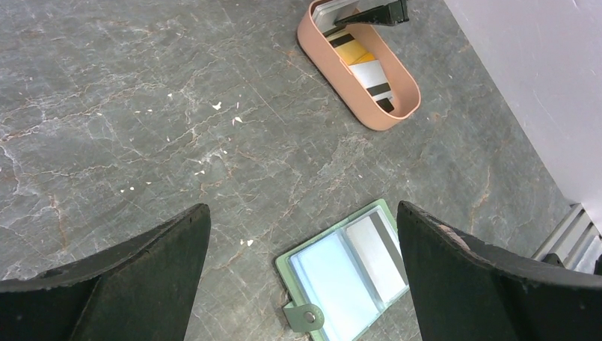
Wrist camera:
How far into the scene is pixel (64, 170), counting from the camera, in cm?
Around 25.3 cm.
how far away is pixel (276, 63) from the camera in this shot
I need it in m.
Approximately 0.397 m.
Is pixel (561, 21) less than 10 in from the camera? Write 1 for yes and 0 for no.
0
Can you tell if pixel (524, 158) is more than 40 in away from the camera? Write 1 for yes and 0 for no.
0
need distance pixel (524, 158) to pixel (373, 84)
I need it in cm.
Close to 37.7 cm.
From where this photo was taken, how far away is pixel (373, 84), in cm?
I'd estimate 44.3 cm.
